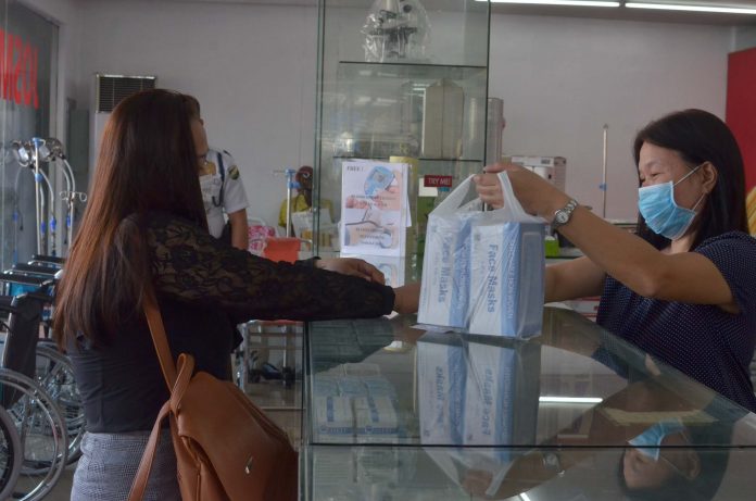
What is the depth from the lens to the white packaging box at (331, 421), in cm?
110.9
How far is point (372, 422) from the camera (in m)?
1.114
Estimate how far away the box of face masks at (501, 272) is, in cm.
159.8
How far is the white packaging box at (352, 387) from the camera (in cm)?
127.1
